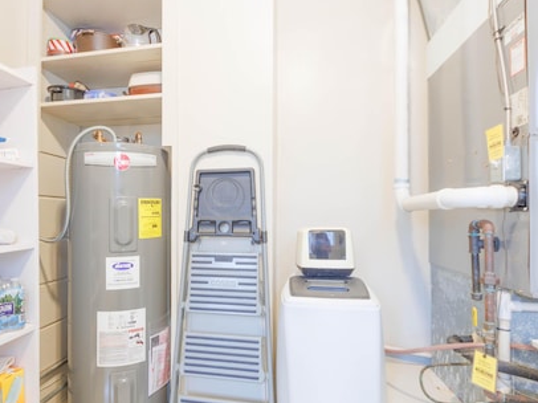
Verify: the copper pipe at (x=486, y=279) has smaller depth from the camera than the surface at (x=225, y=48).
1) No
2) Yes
2)
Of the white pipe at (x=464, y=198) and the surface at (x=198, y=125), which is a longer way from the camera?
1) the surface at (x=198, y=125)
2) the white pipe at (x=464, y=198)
1)
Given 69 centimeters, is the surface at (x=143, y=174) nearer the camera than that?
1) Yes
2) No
2)
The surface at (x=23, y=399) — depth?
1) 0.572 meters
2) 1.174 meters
2)
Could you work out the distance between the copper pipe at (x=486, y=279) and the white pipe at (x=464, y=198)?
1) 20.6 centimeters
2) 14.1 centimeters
1)
